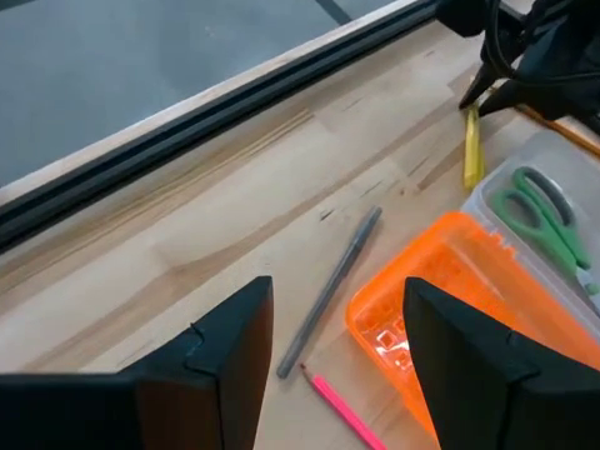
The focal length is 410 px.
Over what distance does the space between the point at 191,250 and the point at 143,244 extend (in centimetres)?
3.4

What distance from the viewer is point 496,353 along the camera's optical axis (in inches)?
2.54

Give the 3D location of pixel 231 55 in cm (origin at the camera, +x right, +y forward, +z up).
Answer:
(-26.6, 159.1, 66.4)

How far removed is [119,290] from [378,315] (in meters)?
0.182

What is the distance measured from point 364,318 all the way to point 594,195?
0.917 ft

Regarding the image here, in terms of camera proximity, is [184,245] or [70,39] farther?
[70,39]

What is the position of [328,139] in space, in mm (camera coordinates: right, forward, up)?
(25, 361, 76)

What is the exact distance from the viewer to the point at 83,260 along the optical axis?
0.279 m

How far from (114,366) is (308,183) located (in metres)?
0.194

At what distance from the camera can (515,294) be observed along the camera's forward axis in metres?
0.315

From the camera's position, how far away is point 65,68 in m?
1.433

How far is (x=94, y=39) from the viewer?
1514 millimetres

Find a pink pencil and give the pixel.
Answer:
(341,406)

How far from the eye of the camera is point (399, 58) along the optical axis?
1.383ft

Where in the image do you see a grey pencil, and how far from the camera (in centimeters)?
[330,294], 30.0 centimeters

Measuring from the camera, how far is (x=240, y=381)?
2.82 inches

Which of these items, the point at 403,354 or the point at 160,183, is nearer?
the point at 403,354

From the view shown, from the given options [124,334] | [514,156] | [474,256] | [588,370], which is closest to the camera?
[588,370]

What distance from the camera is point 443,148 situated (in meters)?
0.382
